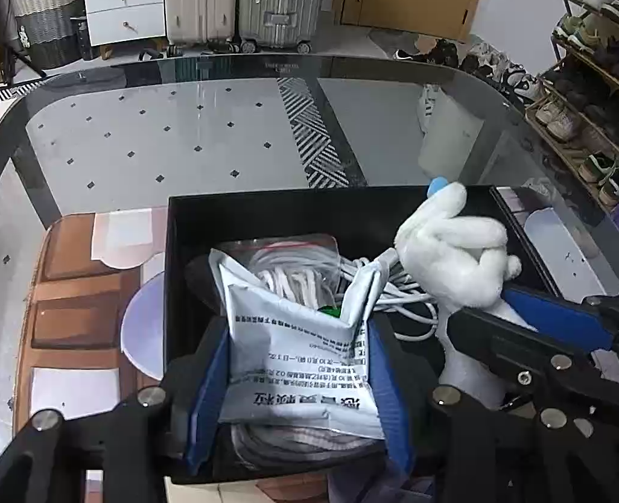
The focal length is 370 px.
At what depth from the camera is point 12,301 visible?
184 millimetres

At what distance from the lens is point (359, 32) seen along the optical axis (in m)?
1.758

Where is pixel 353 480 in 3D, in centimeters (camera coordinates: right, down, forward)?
(2.2, 11.2, 15.5)

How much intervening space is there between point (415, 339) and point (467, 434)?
0.426 ft

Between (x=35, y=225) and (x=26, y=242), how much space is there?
1.8 cm

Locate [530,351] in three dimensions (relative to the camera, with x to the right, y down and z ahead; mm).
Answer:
(73, 34, 104)

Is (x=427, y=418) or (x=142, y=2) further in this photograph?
(x=142, y=2)

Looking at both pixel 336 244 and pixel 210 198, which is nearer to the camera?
pixel 210 198

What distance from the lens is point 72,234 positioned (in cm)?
21.9

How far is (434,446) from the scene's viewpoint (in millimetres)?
69

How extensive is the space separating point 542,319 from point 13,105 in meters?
0.536

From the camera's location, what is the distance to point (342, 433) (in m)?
0.114

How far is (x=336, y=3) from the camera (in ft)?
5.598

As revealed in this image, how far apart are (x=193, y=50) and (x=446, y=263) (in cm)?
156.9

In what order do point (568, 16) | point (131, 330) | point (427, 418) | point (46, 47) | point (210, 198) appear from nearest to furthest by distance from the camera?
point (427, 418) → point (210, 198) → point (131, 330) → point (568, 16) → point (46, 47)

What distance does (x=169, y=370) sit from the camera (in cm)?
8.9

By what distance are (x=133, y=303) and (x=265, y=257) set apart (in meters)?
0.088

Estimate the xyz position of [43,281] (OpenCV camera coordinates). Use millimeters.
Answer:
(-170, 22, 193)

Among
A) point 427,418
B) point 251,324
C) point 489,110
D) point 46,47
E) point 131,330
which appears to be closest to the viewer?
point 427,418

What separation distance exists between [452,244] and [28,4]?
72.01 inches

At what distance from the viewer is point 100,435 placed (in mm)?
66

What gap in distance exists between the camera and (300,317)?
0.397 ft

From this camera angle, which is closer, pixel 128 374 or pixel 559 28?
pixel 128 374
